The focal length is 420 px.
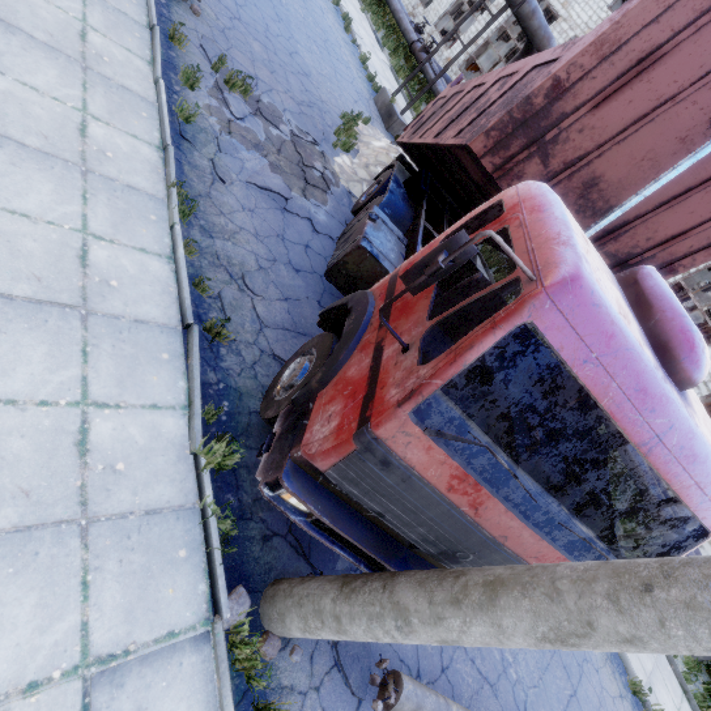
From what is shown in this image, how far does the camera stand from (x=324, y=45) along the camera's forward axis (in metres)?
14.2

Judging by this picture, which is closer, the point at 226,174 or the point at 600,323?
the point at 600,323

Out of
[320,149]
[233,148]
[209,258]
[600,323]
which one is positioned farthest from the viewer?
[320,149]

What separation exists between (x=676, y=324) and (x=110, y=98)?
7.10m

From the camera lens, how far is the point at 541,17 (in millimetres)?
12834

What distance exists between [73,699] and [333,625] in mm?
1827

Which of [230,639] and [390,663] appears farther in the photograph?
[390,663]

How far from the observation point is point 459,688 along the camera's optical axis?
5.35 m

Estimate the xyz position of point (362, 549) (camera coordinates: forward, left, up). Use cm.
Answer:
(349, -6, -162)

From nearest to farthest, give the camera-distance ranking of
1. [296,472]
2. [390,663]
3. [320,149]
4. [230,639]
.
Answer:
1. [296,472]
2. [230,639]
3. [390,663]
4. [320,149]

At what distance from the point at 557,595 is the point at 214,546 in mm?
2850

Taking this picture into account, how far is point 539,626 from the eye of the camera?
2389mm

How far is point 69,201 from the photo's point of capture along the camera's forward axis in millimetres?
4521

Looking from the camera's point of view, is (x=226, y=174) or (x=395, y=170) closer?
(x=226, y=174)

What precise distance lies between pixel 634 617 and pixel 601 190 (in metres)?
4.70

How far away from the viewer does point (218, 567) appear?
148 inches

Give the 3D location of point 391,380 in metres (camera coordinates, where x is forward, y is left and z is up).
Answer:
(2.91, -0.25, -0.18)

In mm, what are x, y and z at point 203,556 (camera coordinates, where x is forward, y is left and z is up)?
(3843, 1417, -1861)

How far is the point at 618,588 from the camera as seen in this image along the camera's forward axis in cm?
222

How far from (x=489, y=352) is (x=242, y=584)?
3.43 meters

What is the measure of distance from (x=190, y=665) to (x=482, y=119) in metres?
6.64

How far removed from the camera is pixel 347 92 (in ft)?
44.5

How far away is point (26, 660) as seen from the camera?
2.73 m
